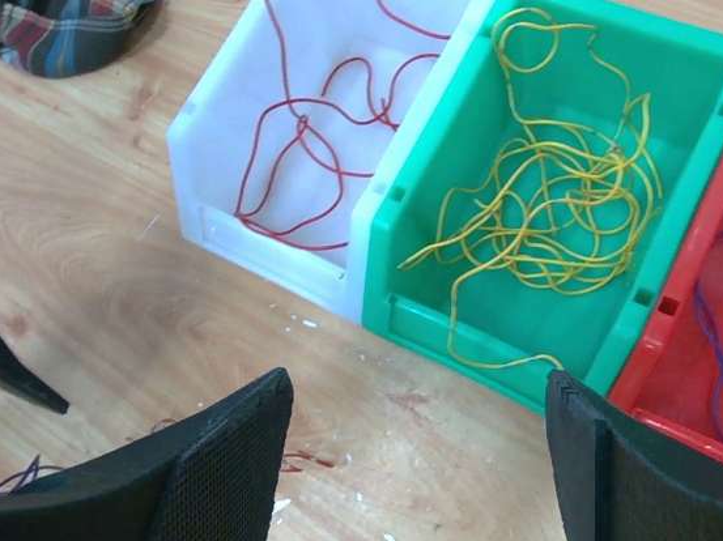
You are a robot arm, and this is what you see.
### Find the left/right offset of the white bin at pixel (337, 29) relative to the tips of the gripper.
Close to 59 mm left.

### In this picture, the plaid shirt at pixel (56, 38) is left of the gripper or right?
I'd say left.

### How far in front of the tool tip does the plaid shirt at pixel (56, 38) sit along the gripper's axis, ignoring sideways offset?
316 mm ahead.

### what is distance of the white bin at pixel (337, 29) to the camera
I'd estimate 346 mm.

